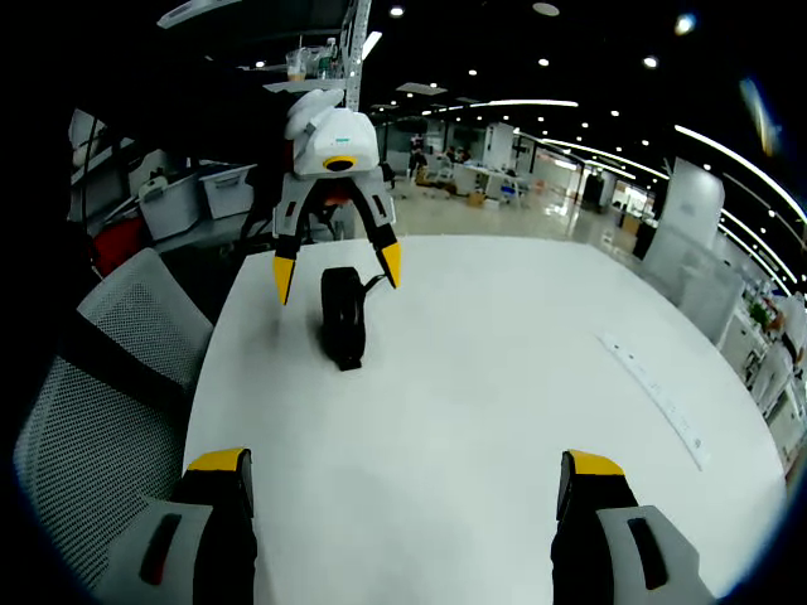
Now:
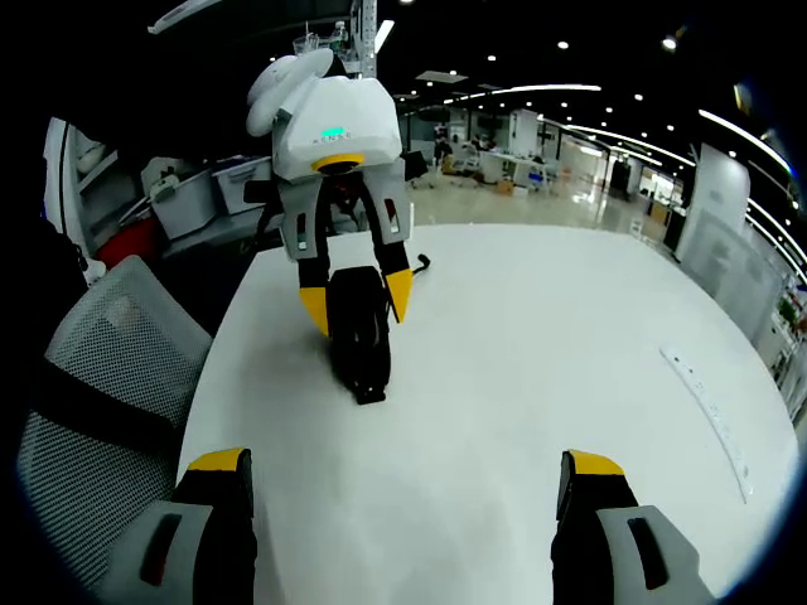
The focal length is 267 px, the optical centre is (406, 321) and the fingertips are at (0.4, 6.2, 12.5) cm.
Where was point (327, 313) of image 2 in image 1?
[321, 297]
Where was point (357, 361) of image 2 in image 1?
[342, 336]
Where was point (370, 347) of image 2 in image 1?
[351, 324]
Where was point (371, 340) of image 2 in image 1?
[352, 320]
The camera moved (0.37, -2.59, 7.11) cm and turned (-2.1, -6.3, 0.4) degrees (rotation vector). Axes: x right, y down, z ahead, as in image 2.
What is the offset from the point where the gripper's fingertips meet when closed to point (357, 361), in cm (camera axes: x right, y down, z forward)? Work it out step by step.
In image 1: (342, 336)
Lens distortion: small
Without the rotation = (342, 336) rotated by (2.1, 6.3, -0.4) degrees = (373, 326)
Parallax in y = 326 − 361 = -35 px
Pixels from centre = 326 − 321 = 5 px
Depth = (focal length × move down − pixels from centre × move ahead) / parallax = (267 × (-2.59) − 5 × 7.11) / (-35) = (-691.53 − 35.55) / (-35) = -727.08 / (-35) = 20.8 cm
Right of the camera = (x − centre x) × depth / focal length = (357 − 406) × 20.8 / 267 = -3.8 cm
Down from the camera = (y − centre y) × depth / focal length = (361 − 321) × 20.8 / 267 = 3.1 cm
Offset = (right, down, depth) − fingertips = (-3.8, 3.1, 20.8) − (0.4, 6.2, 12.5) = (-4.2, -3.1, 8.3) cm
If I closed now, would that point be between the fingertips? no
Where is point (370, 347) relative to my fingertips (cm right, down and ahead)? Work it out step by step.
In image 1: (351, 324)
Lens distortion: small
Without the rotation = (351, 324) rotated by (2.1, 6.3, -0.4) degrees = (381, 315)
Parallax in y = 315 − 347 = -32 px
Pixels from centre = 315 − 321 = -6 px
Depth = (focal length × move down − pixels from centre × move ahead) / parallax = (267 × (-2.59) − (-6) × 7.11) / (-32) = (-691.53 − (-42.66)) / (-32) = -648.87 / (-32) = 20.3 cm
Right of the camera = (x − centre x) × depth / focal length = (370 − 406) × 20.3 / 267 = -2.7 cm
Down from the camera = (y − centre y) × depth / focal length = (347 − 321) × 20.3 / 267 = 2.0 cm
Offset = (right, down, depth) − fingertips = (-2.7, 2.0, 20.3) − (0.4, 6.2, 12.5) = (-3.1, -4.2, 7.8) cm
If I closed now, would that point be between the fingertips? no
